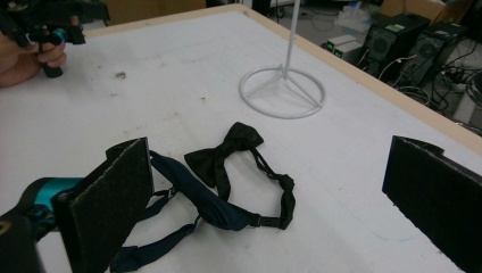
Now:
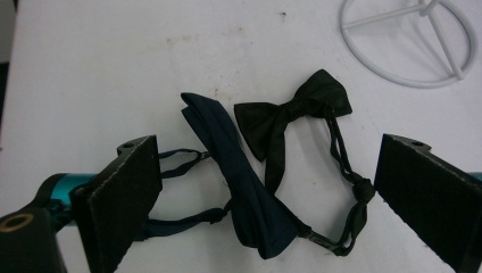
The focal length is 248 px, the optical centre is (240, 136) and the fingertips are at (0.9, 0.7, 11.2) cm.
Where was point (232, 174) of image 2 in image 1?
[193, 193]
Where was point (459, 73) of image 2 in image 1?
[320, 104]
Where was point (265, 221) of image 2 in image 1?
[224, 213]
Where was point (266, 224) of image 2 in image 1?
[225, 215]
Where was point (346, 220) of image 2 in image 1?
[280, 203]
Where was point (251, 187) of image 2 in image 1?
[209, 195]
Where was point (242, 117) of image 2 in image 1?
[191, 162]
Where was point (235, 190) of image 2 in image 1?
[199, 201]
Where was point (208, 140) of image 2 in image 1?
[171, 176]
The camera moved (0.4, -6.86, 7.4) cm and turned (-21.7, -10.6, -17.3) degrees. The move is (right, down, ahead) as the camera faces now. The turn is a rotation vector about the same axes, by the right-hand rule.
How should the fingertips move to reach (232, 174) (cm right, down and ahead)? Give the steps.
Same point in image 1: (193, 193)
Lens distortion: small
Corrected for the turn = (193, 193) rotated by (21.7, 10.6, 17.3) degrees = (239, 89)
Parallax in y = 89 − 174 = -85 px
Pixels from centre = 89 − 136 = -47 px
Depth = (focal length × move down − pixels from centre × move ahead) / parallax = (248 × (-6.86) − (-47) × 7.4) / (-85) = (-1701.28 − (-347.8)) / (-85) = -1353.48 / (-85) = 15.9 cm
Right of the camera = (x − centre x) × depth / focal length = (232 − 240) × 15.9 / 248 = -0.5 cm
Down from the camera = (y − centre y) × depth / focal length = (174 − 136) × 15.9 / 248 = 2.4 cm
From the fingertips = (right, down, depth) − fingertips = (-0.5, 2.4, 15.9) − (0.9, 0.7, 11.2) = (-1.4, 1.7, 4.7) cm
Between the fingers? no
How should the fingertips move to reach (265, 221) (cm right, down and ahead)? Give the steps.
Same point in image 1: (224, 213)
Lens distortion: small
Corrected for the turn = (224, 213) rotated by (21.7, 10.6, 17.3) degrees = (262, 117)
Parallax in y = 117 − 221 = -104 px
Pixels from centre = 117 − 136 = -19 px
Depth = (focal length × move down − pixels from centre × move ahead) / parallax = (248 × (-6.86) − (-19) × 7.4) / (-104) = (-1701.28 − (-140.6)) / (-104) = -1560.68 / (-104) = 15.0 cm
Right of the camera = (x − centre x) × depth / focal length = (265 − 240) × 15.0 / 248 = 1.5 cm
Down from the camera = (y − centre y) × depth / focal length = (221 − 136) × 15.0 / 248 = 5.1 cm
From the fingertips = (right, down, depth) − fingertips = (1.5, 5.1, 15.0) − (0.9, 0.7, 11.2) = (0.6, 4.4, 3.8) cm
Between the fingers? no
